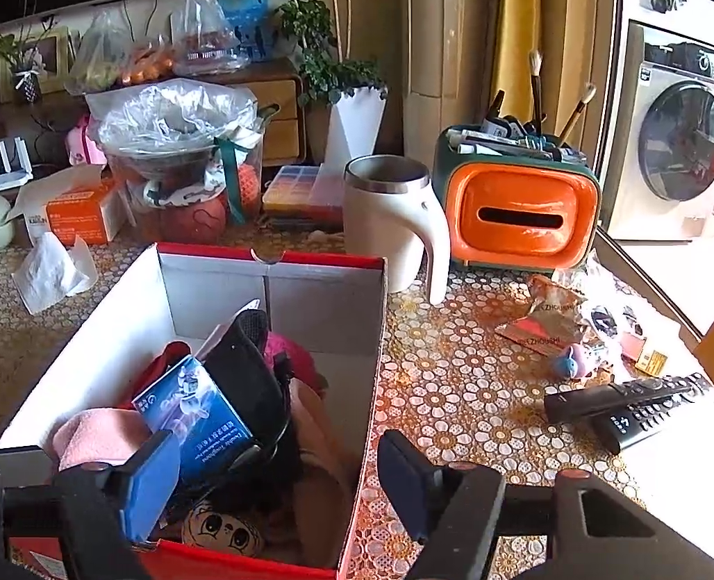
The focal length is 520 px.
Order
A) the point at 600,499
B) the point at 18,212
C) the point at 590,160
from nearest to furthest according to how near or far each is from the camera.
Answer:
the point at 600,499, the point at 18,212, the point at 590,160

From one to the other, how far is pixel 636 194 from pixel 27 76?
2261 mm

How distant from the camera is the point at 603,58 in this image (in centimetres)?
134.7

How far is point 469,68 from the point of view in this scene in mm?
1612

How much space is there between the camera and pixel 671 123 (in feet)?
5.106

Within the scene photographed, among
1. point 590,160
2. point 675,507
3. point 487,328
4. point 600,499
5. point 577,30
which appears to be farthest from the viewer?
point 590,160

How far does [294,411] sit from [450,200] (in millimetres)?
322

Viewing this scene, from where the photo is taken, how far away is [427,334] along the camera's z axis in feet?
1.664

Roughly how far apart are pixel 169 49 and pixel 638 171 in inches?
67.29

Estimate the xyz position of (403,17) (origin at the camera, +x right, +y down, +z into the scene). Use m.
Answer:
(0.193, -0.975, 1.680)

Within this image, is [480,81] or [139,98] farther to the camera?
[480,81]

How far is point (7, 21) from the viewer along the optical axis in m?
1.469

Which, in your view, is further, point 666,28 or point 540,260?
point 666,28

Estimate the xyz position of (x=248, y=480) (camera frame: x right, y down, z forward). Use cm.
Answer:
(-6.0, 10.9, 27.8)

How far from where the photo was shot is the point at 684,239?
1836 millimetres

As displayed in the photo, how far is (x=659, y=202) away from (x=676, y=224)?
0.158 m

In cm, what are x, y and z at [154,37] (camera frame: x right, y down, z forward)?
(-73.7, -98.2, 170.8)

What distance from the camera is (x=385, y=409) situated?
16.75 inches

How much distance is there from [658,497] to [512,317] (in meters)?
0.247

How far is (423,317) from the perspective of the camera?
0.530m

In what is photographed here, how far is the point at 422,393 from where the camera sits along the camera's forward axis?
44.2 cm

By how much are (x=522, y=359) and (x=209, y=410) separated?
1.015 feet

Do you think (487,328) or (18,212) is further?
(18,212)
